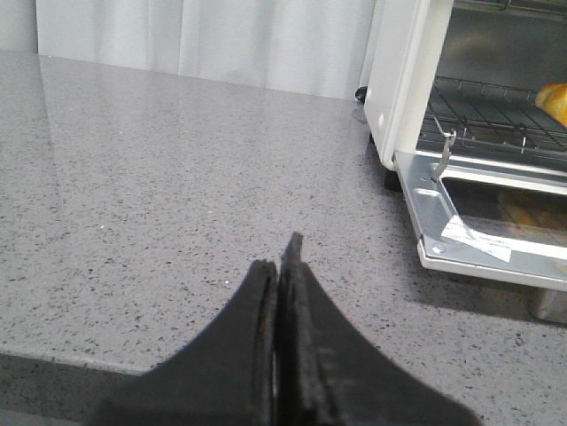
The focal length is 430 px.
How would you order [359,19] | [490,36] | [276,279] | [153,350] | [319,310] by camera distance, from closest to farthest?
[319,310]
[276,279]
[153,350]
[490,36]
[359,19]

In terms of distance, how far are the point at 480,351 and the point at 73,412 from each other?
0.20 meters

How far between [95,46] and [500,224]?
2.320ft

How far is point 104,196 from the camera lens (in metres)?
0.33

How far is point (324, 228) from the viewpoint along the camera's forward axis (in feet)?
1.06

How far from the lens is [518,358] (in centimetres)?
22.3

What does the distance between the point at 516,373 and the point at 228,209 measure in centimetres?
21.1

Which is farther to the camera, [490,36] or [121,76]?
[121,76]

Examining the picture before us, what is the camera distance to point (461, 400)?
7.66 inches

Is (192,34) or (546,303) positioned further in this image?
(192,34)

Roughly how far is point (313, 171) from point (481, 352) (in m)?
0.24

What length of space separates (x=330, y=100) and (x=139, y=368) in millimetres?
609

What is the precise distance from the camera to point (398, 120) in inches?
14.29

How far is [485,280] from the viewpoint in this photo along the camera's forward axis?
287mm

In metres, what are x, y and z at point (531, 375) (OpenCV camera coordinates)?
(0.121, 0.089, 0.214)

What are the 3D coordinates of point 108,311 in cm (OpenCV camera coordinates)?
(-8.9, 5.9, 22.1)

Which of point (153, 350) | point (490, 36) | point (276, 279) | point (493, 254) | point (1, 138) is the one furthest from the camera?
point (490, 36)

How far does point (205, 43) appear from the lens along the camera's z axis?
745mm

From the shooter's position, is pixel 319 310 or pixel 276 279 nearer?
pixel 319 310

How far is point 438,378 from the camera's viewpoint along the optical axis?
0.20 metres

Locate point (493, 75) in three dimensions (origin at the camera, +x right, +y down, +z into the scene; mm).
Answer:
(276, -154, 576)

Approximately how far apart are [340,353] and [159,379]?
0.095 feet

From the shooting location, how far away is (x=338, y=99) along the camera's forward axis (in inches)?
29.57
